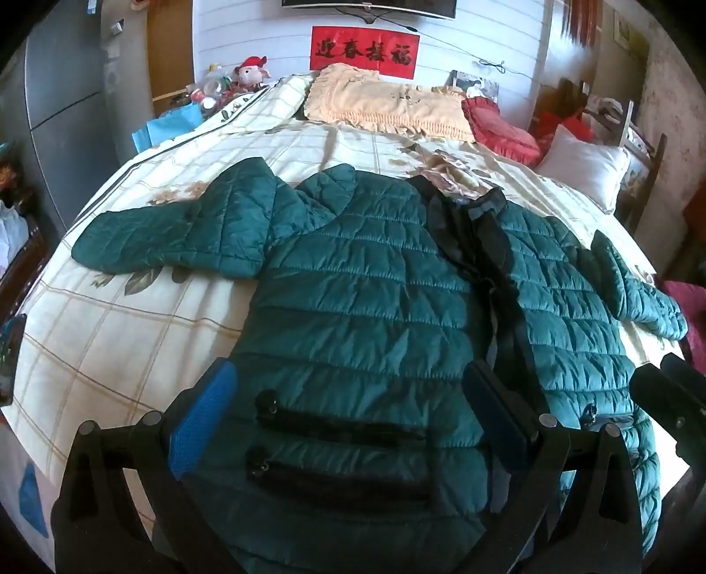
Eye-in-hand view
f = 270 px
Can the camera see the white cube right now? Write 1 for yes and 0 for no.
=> 0
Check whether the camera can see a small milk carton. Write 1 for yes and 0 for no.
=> 0
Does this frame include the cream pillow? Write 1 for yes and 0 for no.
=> 1
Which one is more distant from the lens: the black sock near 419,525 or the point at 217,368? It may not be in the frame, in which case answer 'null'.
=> null
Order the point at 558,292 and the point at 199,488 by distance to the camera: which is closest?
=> the point at 199,488
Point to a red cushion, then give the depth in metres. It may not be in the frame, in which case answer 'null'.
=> 501,128, 0.827 m
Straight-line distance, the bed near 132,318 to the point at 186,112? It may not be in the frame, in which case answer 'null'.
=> 0.908 m
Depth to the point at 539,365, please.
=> 0.191 m
